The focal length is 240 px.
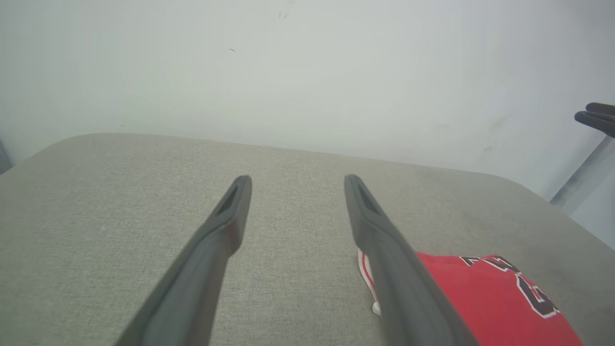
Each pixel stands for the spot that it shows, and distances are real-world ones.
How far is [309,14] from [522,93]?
69.5cm

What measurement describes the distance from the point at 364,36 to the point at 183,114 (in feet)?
1.629

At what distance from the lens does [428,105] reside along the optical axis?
68.4 cm

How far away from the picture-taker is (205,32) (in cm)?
52.4

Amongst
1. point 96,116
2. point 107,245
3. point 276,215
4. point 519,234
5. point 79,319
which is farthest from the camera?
point 96,116

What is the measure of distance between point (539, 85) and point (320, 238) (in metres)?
0.877

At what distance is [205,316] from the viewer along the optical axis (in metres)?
0.060

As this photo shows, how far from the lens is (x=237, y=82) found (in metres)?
0.585

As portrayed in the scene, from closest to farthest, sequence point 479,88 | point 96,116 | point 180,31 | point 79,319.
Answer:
point 79,319 < point 180,31 < point 96,116 < point 479,88

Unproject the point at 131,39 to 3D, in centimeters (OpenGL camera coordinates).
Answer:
(-39.3, 28.2, -51.0)

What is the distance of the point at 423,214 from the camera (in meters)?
0.380

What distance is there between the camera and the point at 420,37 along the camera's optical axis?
0.588m

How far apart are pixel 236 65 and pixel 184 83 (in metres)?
0.136

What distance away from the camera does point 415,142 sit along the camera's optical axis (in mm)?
742

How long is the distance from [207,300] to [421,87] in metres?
0.732

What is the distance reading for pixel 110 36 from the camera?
500 millimetres

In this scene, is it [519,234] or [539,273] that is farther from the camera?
[519,234]

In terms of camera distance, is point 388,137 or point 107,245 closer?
point 107,245

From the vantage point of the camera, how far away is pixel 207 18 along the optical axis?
51.1 centimetres

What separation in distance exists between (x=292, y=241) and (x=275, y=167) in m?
0.170

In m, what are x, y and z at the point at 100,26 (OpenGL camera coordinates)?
(-0.453, 0.304, -0.488)

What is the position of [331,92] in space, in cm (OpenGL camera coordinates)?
(6.5, 19.3, -62.9)

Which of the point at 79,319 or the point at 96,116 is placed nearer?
the point at 79,319
